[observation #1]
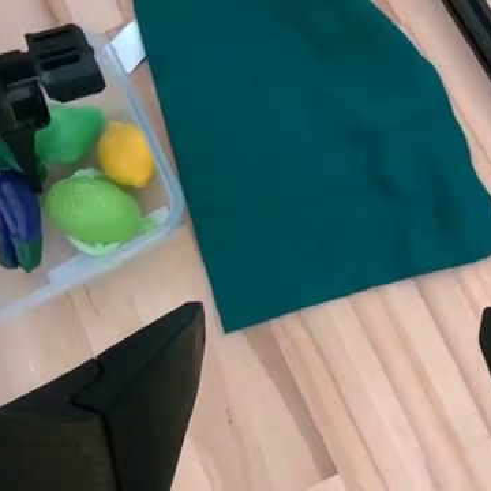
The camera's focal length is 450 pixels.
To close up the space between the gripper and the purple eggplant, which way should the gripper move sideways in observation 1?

left

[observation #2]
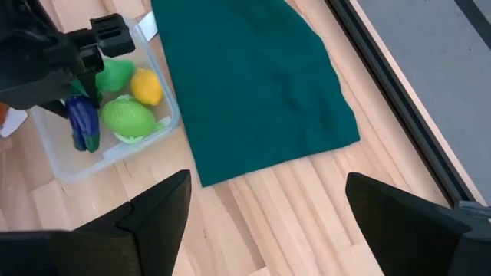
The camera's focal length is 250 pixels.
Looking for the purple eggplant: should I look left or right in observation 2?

left

